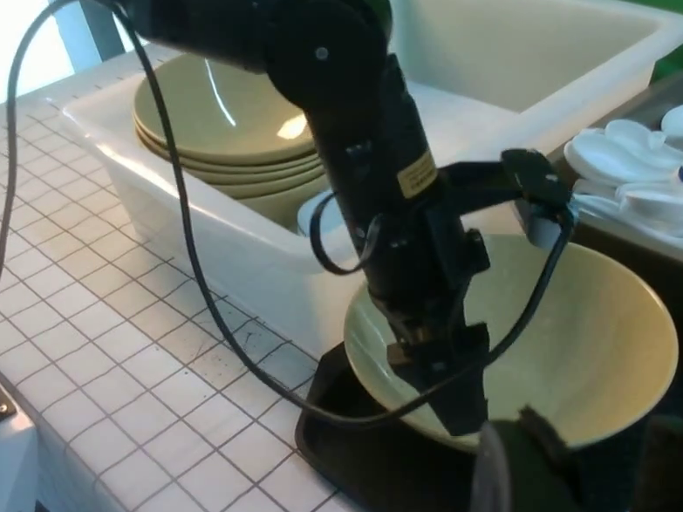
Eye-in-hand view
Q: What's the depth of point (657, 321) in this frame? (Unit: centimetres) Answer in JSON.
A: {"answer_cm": 55.9}
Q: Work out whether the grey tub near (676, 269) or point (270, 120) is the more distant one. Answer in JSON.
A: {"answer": "point (270, 120)"}
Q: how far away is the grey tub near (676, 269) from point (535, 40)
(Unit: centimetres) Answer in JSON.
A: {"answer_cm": 39.7}
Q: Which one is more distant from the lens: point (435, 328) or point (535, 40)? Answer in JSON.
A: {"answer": "point (535, 40)"}
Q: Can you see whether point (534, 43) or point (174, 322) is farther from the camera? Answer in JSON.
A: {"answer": "point (534, 43)"}
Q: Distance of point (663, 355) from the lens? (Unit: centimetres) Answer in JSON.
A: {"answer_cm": 53.5}
